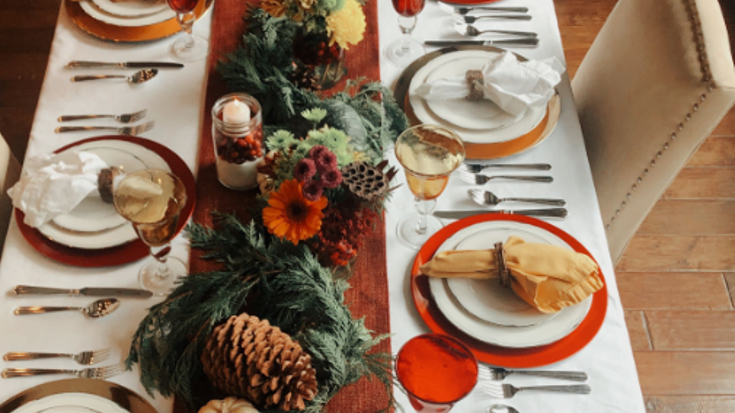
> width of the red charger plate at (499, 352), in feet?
1.0
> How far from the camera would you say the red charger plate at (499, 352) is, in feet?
6.1
